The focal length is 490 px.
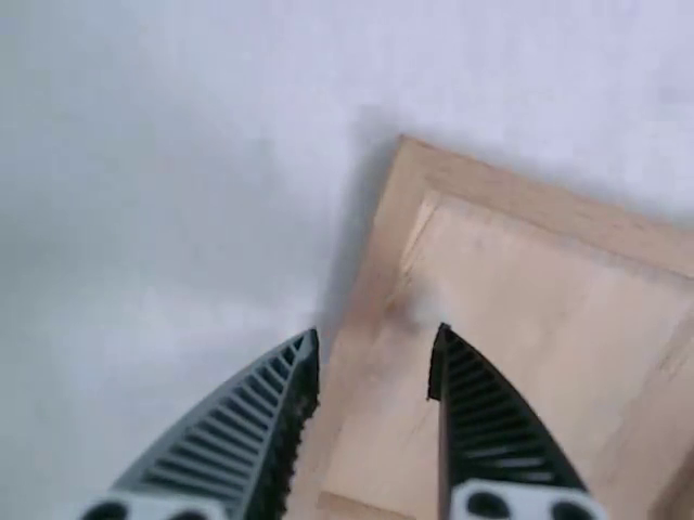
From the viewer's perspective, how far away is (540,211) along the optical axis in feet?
0.393

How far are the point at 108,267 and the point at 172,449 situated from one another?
0.198 feet

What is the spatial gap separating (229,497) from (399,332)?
6.8cm

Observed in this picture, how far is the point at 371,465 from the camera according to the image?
15.0 centimetres

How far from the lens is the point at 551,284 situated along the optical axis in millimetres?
127

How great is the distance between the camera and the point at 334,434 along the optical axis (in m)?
0.144

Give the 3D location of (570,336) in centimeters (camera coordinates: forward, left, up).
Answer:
(13.3, -6.1, -2.0)

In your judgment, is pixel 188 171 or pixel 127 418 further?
pixel 127 418

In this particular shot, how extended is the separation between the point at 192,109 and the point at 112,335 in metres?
0.065

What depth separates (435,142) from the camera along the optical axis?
114 mm

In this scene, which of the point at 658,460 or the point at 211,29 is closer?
the point at 211,29

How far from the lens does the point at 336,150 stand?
0.115 metres

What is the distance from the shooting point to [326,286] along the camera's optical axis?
5.04 inches

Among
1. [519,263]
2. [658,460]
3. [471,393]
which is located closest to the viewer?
[471,393]

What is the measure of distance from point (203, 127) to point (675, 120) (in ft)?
0.356

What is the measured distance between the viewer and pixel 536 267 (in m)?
0.126

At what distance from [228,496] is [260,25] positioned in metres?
0.092

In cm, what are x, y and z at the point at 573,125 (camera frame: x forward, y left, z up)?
(11.3, -5.2, 3.2)

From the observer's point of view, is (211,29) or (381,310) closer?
(211,29)

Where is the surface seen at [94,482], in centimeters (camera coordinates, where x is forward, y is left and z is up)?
(15.2, 7.8, -6.8)

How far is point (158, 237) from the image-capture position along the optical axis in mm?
123

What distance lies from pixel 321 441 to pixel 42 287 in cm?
8.7

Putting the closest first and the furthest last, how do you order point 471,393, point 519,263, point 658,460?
point 471,393, point 519,263, point 658,460
